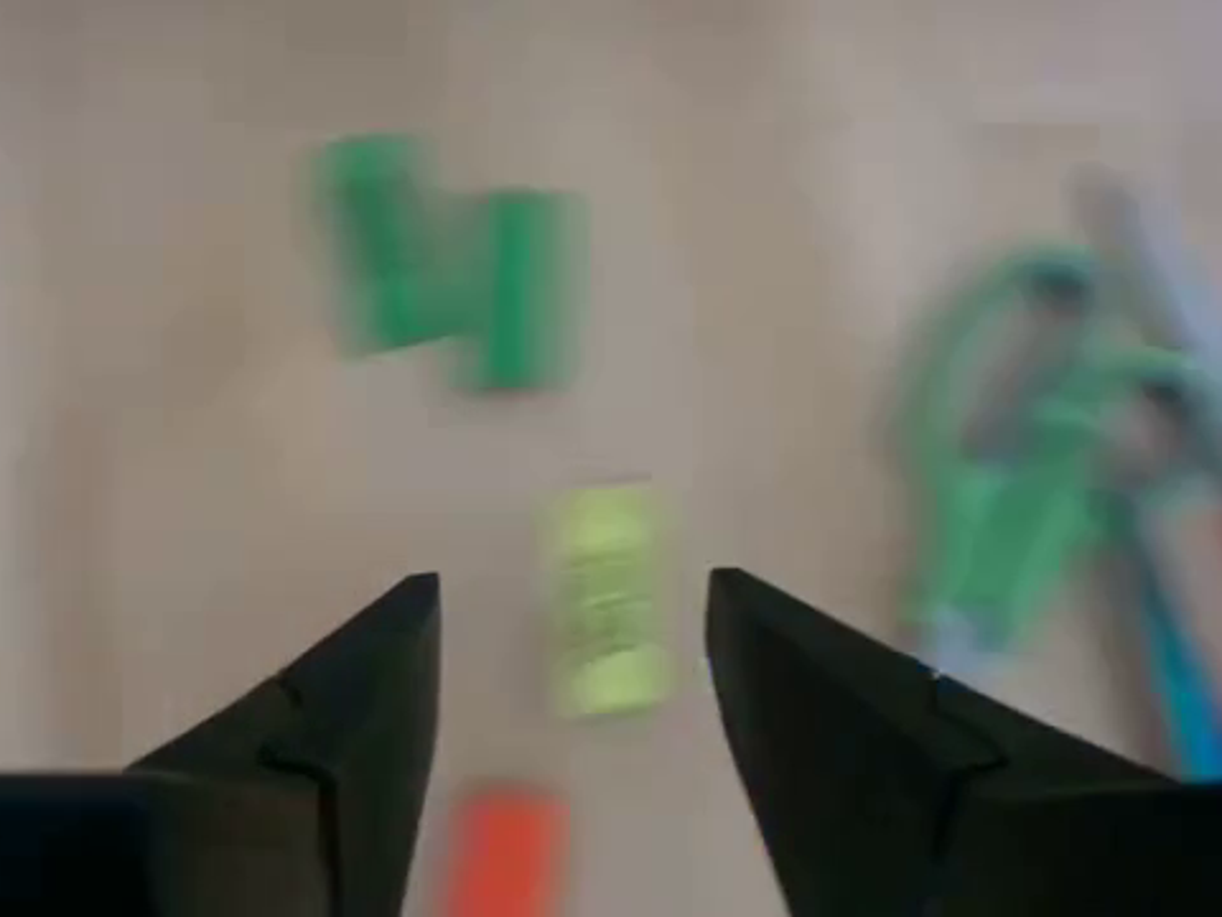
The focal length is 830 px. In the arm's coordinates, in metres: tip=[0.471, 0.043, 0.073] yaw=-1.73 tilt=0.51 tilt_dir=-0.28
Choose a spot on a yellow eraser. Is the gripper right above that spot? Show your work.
Yellow eraser: at (604, 604)
Where the gripper would land: (515, 597)
Error right in the picture: about 0.021 m
Error up in the picture: about -0.002 m
Picture right, in the arm's axes = (cos(yaw), sin(yaw)) = (cos(-1.73), sin(-1.73)) = (-0.159, -0.987)
Picture up, in the arm's axes = (-sin(yaw), cos(yaw)) = (0.987, -0.159)
Move = error right * picture right + error up * picture up = 0.021 * (-0.159, -0.987) + (-0.002) * (0.987, -0.159) = (-0.005, -0.020) m
New position = tip + move = (0.471, 0.043) + (-0.005, -0.020) = (0.466, 0.023) m
Length of the move = sqrt((-0.005)^2 + (-0.020)^2) = 0.021 m
Lined up (within 0.02 m)? 0.021 >= 0.02, so no
